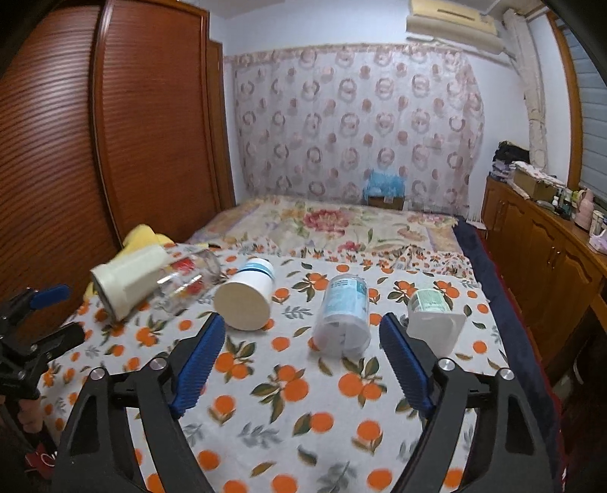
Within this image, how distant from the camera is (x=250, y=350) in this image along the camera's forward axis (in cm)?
24.7

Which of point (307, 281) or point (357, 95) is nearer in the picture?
point (307, 281)

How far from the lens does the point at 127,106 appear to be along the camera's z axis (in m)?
0.629

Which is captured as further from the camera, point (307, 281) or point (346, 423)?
point (307, 281)

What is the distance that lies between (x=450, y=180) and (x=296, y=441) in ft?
7.069

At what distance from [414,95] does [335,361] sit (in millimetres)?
2105

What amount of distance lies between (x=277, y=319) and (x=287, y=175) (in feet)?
6.822

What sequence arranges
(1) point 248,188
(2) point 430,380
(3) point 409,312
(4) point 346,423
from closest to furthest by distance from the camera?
(2) point 430,380
(4) point 346,423
(3) point 409,312
(1) point 248,188

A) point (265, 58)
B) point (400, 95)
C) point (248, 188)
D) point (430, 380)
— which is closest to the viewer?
point (430, 380)

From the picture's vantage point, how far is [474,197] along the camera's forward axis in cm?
167.8

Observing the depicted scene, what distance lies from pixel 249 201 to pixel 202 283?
1220mm

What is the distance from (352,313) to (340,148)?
6.548 feet

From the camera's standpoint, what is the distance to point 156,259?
0.327 metres

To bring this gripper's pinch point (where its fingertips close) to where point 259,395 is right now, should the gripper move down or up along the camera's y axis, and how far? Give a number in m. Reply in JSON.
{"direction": "down", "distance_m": 0.101}

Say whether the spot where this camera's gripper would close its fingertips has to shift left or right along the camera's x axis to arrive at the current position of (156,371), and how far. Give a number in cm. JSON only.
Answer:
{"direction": "left", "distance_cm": 5.1}

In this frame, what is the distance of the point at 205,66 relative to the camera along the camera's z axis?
0.954 meters

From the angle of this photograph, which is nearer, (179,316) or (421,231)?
(179,316)

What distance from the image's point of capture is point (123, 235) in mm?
777

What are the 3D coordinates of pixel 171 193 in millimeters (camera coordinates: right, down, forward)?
(-661, -310, 1021)

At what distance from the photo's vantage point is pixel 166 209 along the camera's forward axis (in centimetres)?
100.7

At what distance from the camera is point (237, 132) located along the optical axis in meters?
2.085

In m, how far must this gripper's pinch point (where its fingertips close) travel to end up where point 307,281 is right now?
0.226

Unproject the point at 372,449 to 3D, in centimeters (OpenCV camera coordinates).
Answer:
(6.0, 16.5, 14.1)

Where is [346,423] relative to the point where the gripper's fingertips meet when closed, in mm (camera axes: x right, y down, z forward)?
(39, 114, 38)

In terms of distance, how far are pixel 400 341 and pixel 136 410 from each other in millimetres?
268

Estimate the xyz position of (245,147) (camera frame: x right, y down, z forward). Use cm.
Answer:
(-57.3, -109.5, 214.6)

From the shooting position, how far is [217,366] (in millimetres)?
226
